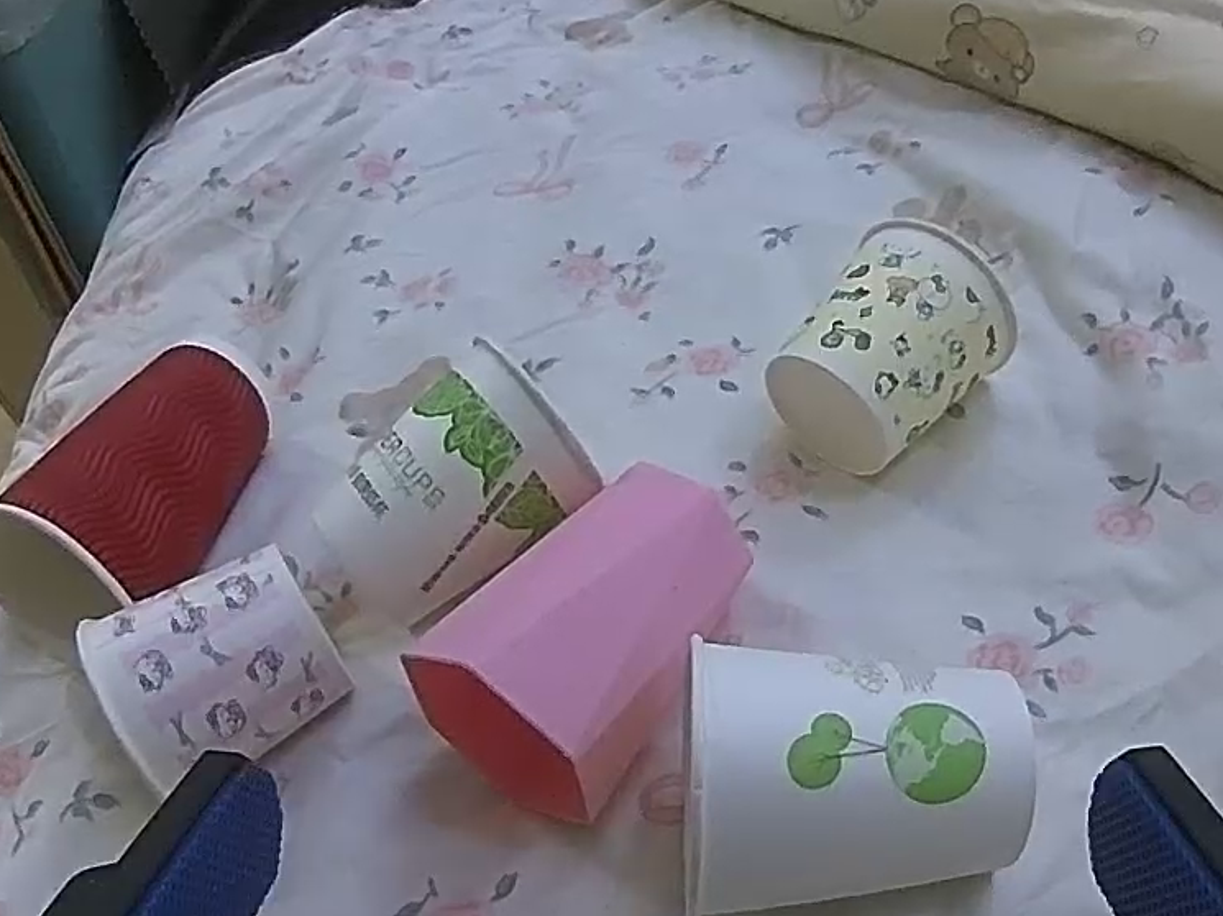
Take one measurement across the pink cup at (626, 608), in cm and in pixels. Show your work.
Actual size ≈ 10.4 cm
Opposite edges: (473, 762), (725, 510)
Size in the image = √((725 - 473)² + (762 - 510)²) = 356 px
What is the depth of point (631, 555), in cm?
27.8
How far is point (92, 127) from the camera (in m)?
0.56
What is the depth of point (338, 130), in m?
0.59
